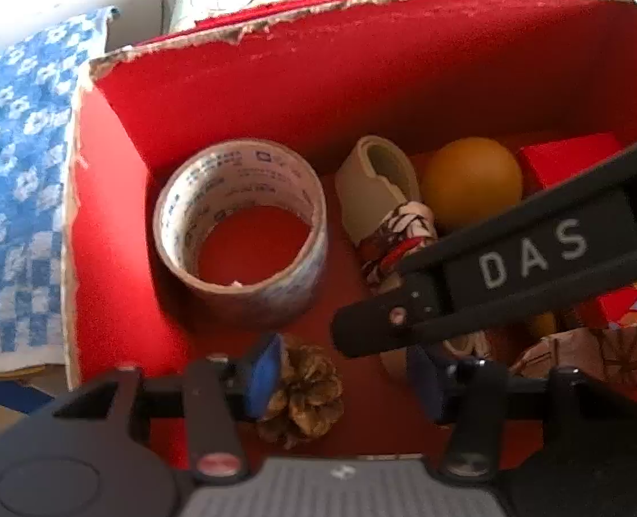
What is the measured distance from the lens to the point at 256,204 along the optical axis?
25.8cm

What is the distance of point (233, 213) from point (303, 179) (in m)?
0.07

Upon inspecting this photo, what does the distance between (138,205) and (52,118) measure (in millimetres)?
247

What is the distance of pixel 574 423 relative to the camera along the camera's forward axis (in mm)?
65

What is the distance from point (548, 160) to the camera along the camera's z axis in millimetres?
214

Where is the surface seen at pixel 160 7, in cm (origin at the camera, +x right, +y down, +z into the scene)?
(-23.2, -35.2, 49.6)

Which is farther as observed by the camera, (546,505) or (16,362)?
(16,362)

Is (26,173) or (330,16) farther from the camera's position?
(26,173)

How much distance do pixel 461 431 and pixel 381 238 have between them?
0.472 feet

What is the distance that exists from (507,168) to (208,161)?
0.16 m

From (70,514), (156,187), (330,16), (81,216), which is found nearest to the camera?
(70,514)

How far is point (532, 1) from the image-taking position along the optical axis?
16.4 cm

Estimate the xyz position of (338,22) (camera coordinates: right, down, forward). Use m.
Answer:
(0.007, -0.100, 0.160)

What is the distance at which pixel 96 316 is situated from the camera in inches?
4.60

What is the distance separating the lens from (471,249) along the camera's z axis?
72mm

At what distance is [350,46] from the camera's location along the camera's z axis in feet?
0.57

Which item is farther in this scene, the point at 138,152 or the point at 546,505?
the point at 138,152

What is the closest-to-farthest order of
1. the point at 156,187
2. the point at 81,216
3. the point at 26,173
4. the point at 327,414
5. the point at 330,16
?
1. the point at 81,216
2. the point at 330,16
3. the point at 327,414
4. the point at 156,187
5. the point at 26,173

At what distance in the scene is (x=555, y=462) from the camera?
0.06 m

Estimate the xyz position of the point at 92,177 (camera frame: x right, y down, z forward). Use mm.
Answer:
(-82, -28, 135)

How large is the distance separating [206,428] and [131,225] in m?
0.12

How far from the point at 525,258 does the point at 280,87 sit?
0.518 ft

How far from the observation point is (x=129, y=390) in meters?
0.08
